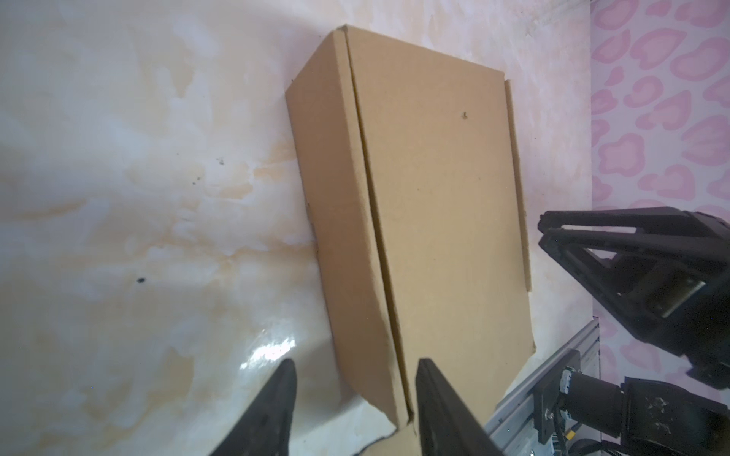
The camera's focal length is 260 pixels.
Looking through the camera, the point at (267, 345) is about 5.0 in away.
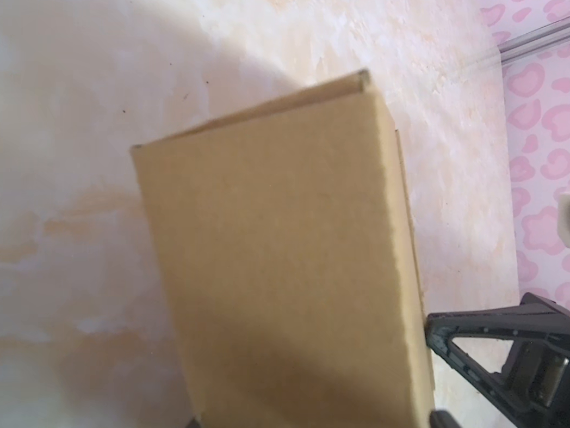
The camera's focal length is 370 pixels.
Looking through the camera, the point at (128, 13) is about 6.5 in away.
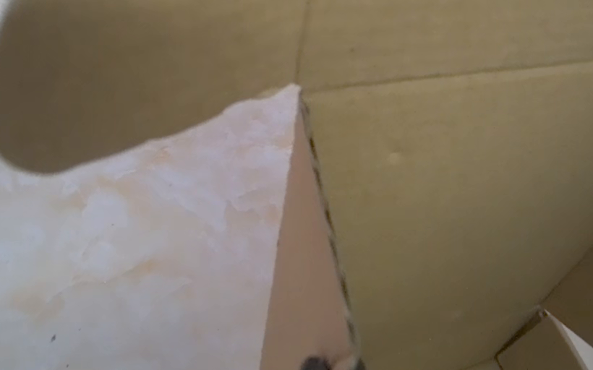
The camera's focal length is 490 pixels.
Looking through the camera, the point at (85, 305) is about 10.7 in away.
